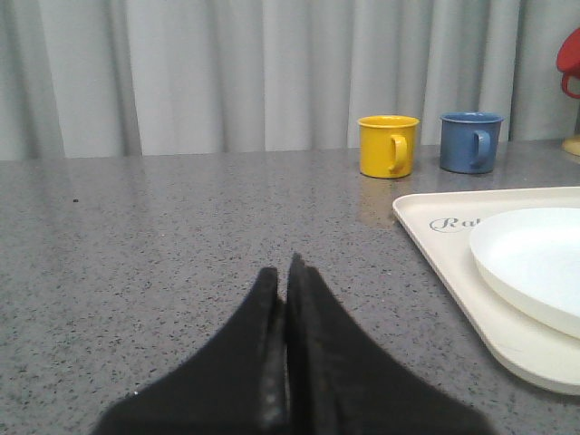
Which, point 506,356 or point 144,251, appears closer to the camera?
point 506,356

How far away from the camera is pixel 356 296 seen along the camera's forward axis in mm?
303

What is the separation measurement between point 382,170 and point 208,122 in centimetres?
29.0

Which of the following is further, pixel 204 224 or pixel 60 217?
pixel 60 217

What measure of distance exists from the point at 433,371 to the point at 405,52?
1.781ft

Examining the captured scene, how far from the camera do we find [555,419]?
8.00 inches

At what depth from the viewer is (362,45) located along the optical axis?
25.89 inches

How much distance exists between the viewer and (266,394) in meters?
0.06

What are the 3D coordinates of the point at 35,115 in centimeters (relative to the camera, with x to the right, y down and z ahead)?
(-39.5, -12.7, 69.4)

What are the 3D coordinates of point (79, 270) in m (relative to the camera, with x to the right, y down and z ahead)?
(-0.167, 0.058, 0.353)

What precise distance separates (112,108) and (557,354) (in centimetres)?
64.1

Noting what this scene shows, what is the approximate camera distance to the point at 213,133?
698mm

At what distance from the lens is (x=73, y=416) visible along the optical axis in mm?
214

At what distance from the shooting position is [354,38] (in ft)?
2.16

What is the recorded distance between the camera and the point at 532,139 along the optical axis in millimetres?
725

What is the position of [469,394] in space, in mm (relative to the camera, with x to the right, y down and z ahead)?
(87, 96, 219)

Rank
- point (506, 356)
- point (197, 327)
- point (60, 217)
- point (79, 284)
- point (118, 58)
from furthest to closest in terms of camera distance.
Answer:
point (118, 58) > point (60, 217) > point (79, 284) > point (197, 327) > point (506, 356)

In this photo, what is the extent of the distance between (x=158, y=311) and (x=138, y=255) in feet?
0.31

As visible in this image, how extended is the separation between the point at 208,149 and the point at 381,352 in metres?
0.65

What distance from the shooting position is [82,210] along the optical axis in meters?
0.48

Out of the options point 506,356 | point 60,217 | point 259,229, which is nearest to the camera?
point 506,356

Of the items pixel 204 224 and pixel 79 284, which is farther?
pixel 204 224

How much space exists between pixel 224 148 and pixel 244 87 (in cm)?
10.2
